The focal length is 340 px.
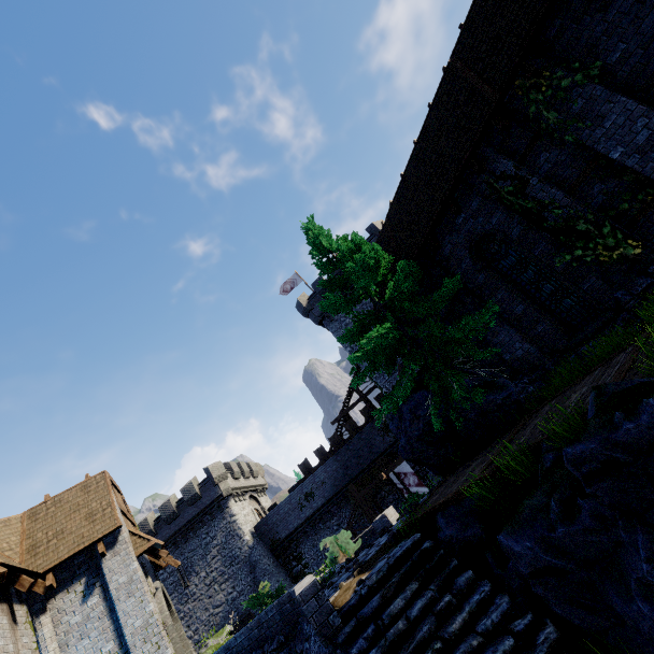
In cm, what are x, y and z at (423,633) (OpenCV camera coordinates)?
(140, 443, 502)

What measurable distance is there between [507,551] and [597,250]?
24.4ft

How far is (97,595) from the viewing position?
1226 cm

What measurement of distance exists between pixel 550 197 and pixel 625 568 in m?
8.27

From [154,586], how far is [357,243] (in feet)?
52.0

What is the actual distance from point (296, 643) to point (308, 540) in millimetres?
26239

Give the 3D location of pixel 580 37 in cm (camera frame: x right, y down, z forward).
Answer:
(551, -629, 730)

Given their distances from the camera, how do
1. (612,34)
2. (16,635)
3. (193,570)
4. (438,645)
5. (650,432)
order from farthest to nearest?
1. (193,570)
2. (16,635)
3. (612,34)
4. (438,645)
5. (650,432)

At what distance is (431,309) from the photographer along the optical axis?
10146mm

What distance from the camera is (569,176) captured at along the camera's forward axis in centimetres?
834

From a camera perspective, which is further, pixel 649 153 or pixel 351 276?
pixel 351 276

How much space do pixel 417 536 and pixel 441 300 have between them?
6283 millimetres

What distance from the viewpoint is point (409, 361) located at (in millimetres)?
9903

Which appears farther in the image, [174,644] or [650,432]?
[174,644]

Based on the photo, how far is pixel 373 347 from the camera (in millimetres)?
9983

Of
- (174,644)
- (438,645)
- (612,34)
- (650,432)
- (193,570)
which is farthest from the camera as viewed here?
(193,570)

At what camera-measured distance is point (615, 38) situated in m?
6.90

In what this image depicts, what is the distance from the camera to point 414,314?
1068 centimetres

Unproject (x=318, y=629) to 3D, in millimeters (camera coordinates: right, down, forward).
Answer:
(-123, 4991, 5749)

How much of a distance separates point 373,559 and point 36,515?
14.5 meters

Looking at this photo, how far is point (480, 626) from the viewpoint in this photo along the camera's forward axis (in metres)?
4.74

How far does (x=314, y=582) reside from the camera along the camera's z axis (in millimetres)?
6091

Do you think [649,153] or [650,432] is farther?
[649,153]
